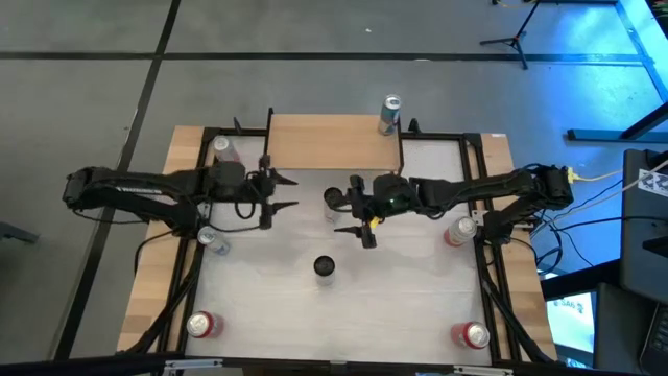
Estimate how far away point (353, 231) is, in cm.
80.4
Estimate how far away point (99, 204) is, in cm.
75.5
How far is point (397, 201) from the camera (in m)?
0.71
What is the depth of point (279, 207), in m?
0.81
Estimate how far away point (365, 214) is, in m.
0.74
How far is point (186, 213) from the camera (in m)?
0.92
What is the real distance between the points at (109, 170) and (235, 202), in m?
0.27
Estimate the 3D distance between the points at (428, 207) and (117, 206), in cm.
73.1
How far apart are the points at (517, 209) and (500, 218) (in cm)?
8.5
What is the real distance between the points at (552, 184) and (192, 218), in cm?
88.8
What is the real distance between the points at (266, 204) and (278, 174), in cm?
7.8
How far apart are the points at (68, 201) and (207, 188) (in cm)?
30.5
